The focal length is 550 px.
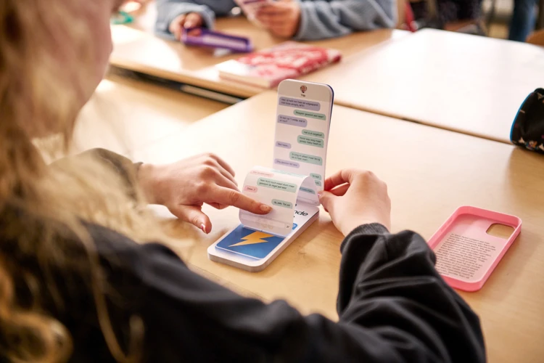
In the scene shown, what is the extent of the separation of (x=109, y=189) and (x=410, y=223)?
533mm

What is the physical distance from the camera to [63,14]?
0.47 m

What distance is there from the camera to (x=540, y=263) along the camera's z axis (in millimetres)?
809

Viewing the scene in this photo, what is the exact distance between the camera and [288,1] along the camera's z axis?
1921 millimetres

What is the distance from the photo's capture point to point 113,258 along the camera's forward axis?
448 millimetres

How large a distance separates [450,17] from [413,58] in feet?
4.67

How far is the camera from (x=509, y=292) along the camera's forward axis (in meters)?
0.76

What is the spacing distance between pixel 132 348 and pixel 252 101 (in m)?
1.06

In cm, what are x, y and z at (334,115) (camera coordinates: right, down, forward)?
(15, -16, 134)

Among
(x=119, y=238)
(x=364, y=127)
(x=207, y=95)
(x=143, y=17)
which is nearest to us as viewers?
(x=119, y=238)

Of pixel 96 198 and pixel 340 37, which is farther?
pixel 340 37

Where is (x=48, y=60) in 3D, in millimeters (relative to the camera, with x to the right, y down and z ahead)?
(-185, -100, 457)

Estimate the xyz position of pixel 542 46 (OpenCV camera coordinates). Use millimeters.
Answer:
(844, -423, 1727)

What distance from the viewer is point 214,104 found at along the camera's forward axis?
61.8 inches

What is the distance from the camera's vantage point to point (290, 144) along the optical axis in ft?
3.16

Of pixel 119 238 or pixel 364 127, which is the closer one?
pixel 119 238

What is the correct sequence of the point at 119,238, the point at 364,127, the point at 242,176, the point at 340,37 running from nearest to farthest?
1. the point at 119,238
2. the point at 242,176
3. the point at 364,127
4. the point at 340,37

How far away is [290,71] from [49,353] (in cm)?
121

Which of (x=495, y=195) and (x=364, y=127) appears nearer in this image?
(x=495, y=195)

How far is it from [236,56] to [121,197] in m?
1.26

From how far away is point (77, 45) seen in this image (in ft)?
1.64

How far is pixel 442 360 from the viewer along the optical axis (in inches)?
22.0

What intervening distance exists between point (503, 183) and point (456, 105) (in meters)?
0.38
